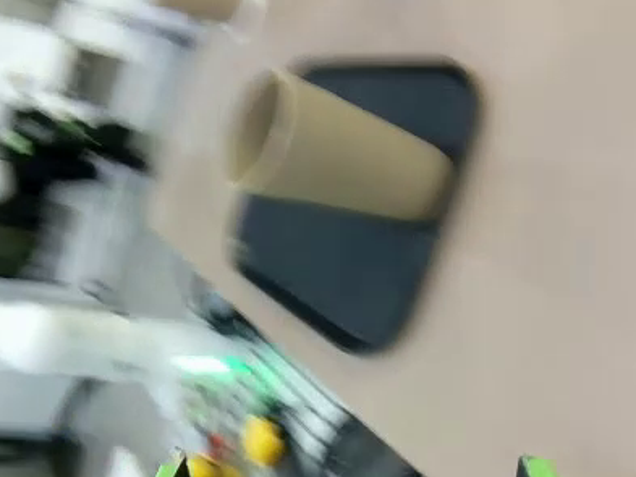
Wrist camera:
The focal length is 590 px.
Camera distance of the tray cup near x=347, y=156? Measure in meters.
0.391 m
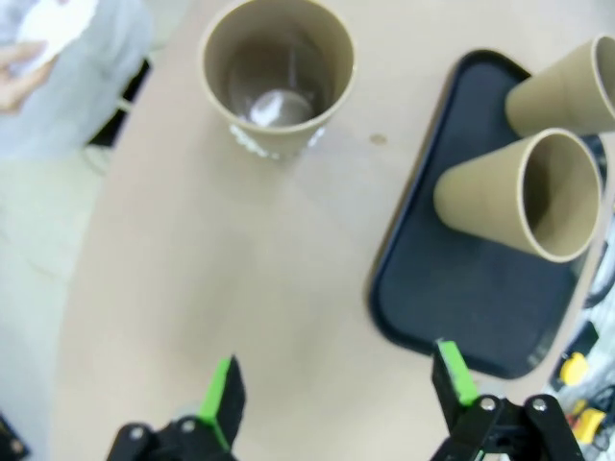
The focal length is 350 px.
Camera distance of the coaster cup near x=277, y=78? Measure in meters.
0.294 m
